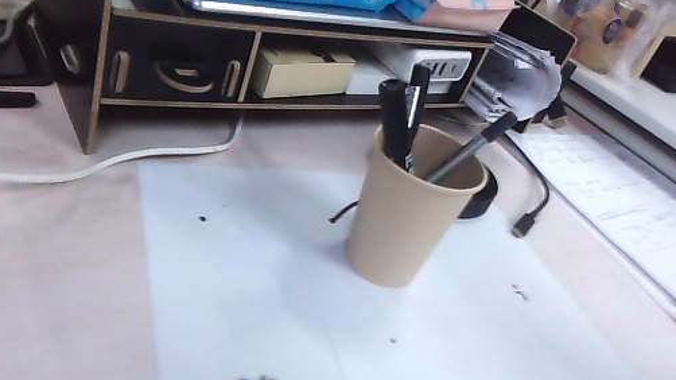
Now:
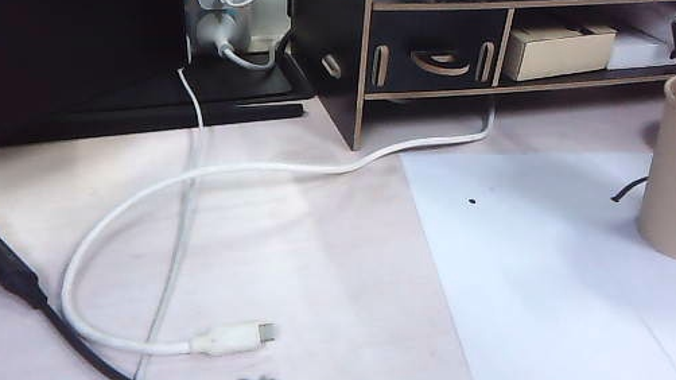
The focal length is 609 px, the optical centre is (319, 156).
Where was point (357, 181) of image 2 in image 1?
[84, 190]
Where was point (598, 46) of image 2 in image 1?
[338, 73]
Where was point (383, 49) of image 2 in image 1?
[123, 55]
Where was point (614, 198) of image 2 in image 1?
[332, 220]
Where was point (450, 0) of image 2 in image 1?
[198, 15]
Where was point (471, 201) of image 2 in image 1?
[202, 218]
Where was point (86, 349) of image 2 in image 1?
out of view
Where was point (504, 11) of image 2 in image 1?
[251, 33]
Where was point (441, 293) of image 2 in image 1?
[149, 321]
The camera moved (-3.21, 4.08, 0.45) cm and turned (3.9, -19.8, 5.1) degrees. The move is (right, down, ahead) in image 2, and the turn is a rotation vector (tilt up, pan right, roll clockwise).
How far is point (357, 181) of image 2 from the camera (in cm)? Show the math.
In image 1: (84, 190)
Lens distortion: small
Without the rotation = (84, 190) rotated by (-3.9, 19.8, -5.1) degrees = (310, 239)
Disparity in y = 239 − 181 = 58 px
Pixels from centre = 239 − 156 = 83 px
Depth = (focal length × move down − pixels from centre × move ahead) ÷ disparity = (609 × 4.08 − 83 × 0.45) ÷ 58 = (2484.72 − 37.35) ÷ 58 = 2447.37 ÷ 58 = 42.2 cm
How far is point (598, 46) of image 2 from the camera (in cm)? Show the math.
In image 1: (338, 73)
Lens distortion: small
Without the rotation = (338, 73) rotated by (-3.9, 19.8, -5.1) degrees = (552, 99)
Disparity in y = 99 − 46 = 53 px
Pixels from centre = 99 − 156 = -57 px
Depth = (focal length × move down − pixels from centre × move ahead) ÷ disparity = (609 × 4.08 − (-57) × 0.45) ÷ 53 = (2484.72 − (-25.65)) ÷ 53 = 2510.37 ÷ 53 = 47.4 cm
